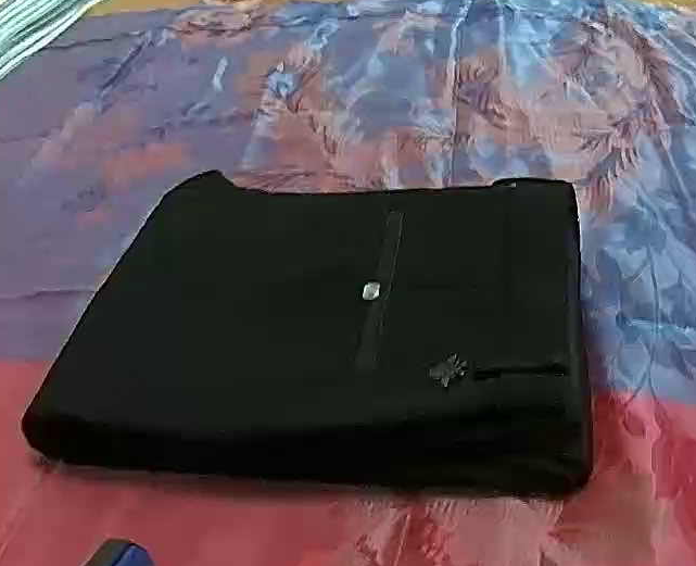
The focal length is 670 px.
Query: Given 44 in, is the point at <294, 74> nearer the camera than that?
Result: yes
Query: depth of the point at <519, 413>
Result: I'd say 31.1 cm.
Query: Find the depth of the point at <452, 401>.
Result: Looks like 31.7 cm.
